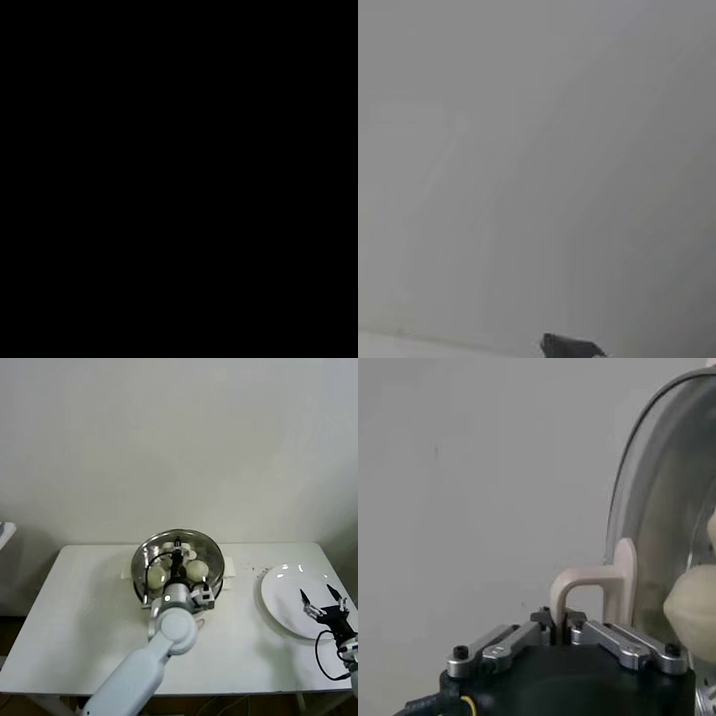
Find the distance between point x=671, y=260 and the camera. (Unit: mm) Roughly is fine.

605 mm

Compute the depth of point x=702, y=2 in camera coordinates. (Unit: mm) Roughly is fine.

578 mm

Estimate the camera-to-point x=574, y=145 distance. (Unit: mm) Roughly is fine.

578 mm

